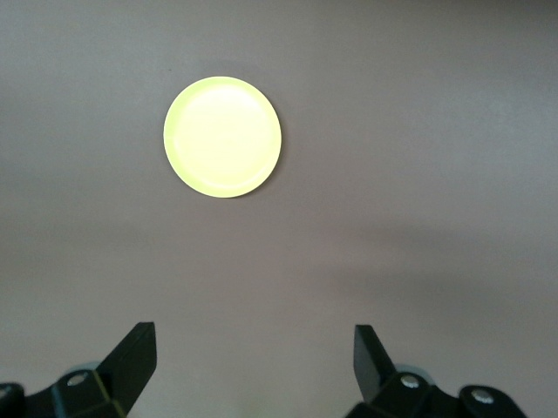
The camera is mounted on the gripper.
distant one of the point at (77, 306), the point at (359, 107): The point at (77, 306)
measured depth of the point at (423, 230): 54.2 centimetres
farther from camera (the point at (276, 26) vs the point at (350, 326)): The point at (350, 326)
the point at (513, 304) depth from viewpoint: 55.6 centimetres
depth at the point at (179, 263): 57.8 centimetres
